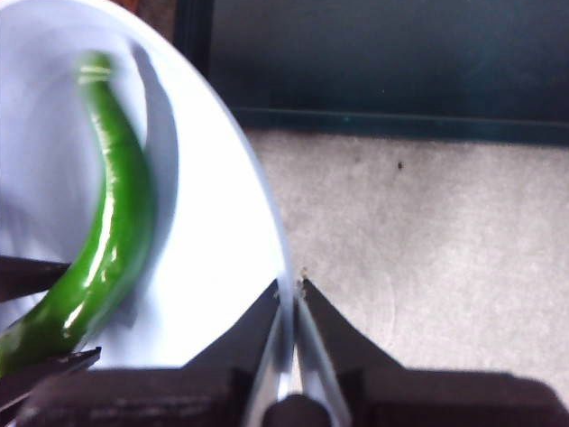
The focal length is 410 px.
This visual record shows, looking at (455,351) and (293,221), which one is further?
(293,221)

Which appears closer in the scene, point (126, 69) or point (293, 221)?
point (126, 69)

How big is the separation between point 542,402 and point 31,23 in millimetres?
185

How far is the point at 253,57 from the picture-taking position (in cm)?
25.2

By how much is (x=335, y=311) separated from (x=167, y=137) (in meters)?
0.09

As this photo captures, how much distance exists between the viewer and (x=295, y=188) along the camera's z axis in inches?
9.67

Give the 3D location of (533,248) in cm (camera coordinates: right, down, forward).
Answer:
(11.8, 1.7, 19.2)

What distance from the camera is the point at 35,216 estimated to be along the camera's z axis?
194mm

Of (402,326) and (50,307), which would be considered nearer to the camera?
(50,307)

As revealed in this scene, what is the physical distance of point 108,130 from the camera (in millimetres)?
165

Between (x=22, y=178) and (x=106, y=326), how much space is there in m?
0.08

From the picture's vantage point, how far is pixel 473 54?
197 millimetres

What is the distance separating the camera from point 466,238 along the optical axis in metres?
0.20

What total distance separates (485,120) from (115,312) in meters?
0.19

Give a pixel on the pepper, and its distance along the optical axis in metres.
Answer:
(117,230), 0.162 metres

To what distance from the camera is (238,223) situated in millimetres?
140

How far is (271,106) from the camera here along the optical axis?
0.25 m

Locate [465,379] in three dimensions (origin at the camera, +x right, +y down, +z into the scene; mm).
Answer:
(25, 23, 57)
